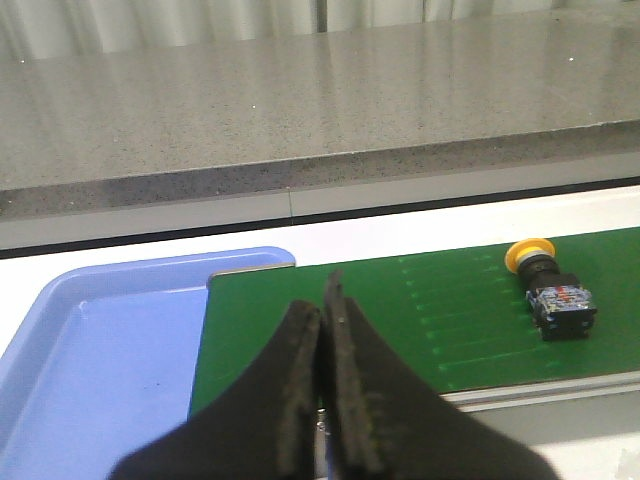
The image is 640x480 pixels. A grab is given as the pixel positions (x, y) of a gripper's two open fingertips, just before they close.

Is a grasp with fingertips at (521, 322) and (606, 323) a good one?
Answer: Yes

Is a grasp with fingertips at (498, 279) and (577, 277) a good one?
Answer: Yes

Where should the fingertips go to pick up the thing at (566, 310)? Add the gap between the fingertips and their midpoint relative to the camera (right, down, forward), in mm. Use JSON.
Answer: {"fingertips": [[497, 291], [591, 285]], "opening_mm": 71, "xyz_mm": [172, 53, 383]}

